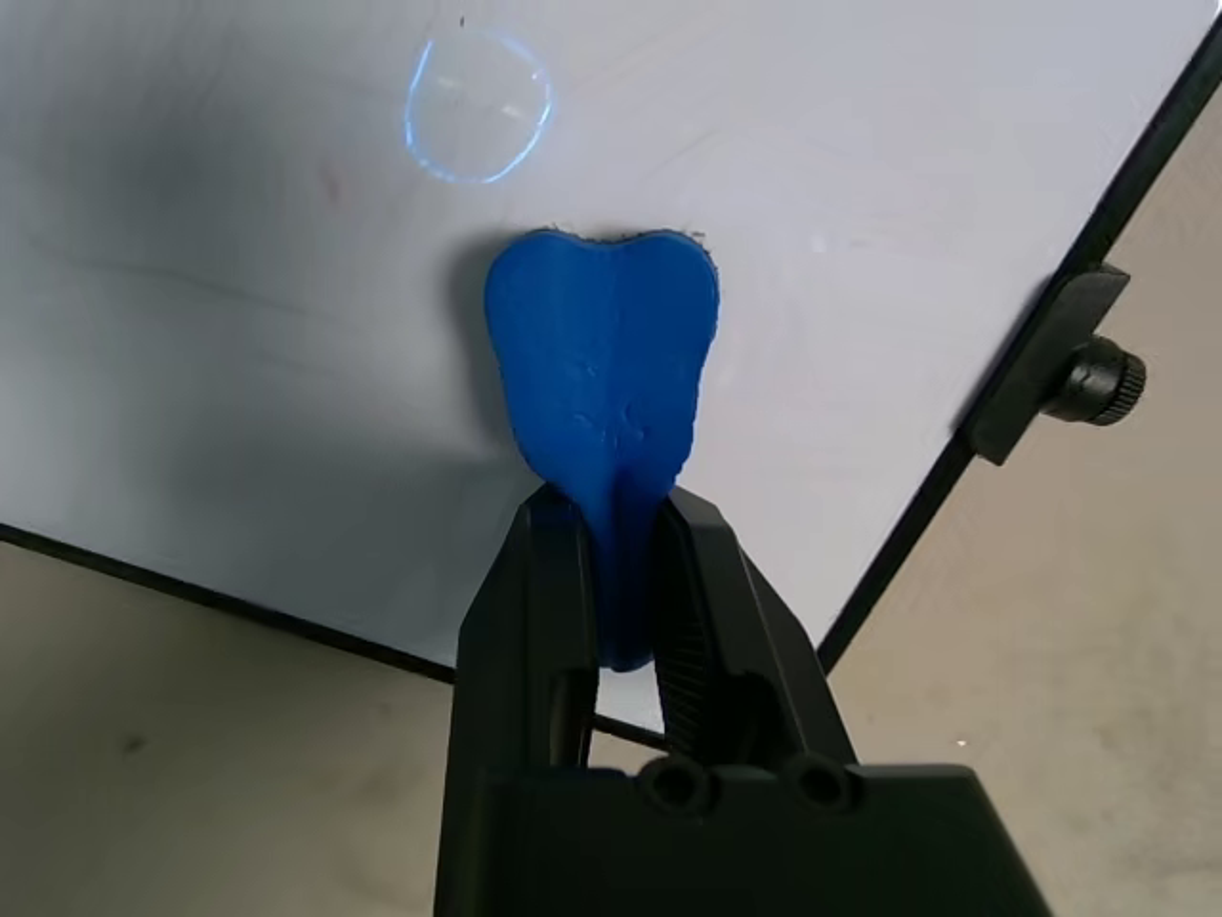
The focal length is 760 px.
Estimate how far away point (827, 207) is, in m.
0.129
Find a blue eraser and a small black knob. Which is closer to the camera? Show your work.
Blue eraser: at (600, 325), depth: about 11.1 cm
Small black knob: at (1100, 390), depth: about 14.0 cm
Depths: 11.1 < 14.0
Answer: blue eraser
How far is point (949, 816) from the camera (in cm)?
6.1
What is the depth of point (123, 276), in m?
0.132
